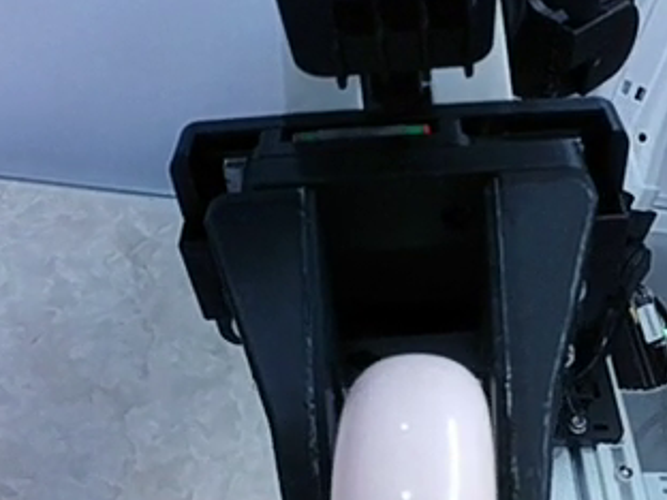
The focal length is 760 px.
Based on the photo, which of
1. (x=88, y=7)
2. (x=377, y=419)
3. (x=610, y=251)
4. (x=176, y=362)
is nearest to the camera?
(x=377, y=419)

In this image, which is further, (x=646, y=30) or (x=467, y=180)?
(x=646, y=30)

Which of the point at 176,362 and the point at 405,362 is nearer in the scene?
the point at 405,362

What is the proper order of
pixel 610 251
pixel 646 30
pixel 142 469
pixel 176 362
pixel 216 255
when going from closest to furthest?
pixel 216 255 → pixel 610 251 → pixel 646 30 → pixel 142 469 → pixel 176 362

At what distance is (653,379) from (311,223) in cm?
46.9

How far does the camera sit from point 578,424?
47.9 cm

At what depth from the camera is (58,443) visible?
1.492 ft

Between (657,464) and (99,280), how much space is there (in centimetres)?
43.3

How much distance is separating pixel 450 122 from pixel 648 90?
311mm

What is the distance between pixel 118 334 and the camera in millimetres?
535

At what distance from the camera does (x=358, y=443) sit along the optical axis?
0.290 ft

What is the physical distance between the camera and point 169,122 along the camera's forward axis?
27.88 inches

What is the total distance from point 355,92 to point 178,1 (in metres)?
0.52

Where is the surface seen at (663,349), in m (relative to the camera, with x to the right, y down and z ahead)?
(0.257, 0.082, 0.551)

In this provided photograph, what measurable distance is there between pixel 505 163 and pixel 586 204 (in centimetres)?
1.9

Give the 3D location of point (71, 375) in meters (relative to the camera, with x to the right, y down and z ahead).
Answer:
(-0.182, 0.088, 0.501)

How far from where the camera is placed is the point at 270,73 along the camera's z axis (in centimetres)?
66.8

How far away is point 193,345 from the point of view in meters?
0.54

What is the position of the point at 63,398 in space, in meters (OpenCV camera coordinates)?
(-0.183, 0.101, 0.483)

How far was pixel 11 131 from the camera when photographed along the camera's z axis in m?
0.73

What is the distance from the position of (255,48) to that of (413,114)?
0.53 m

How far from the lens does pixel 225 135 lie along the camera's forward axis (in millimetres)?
167

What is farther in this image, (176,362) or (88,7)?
(88,7)
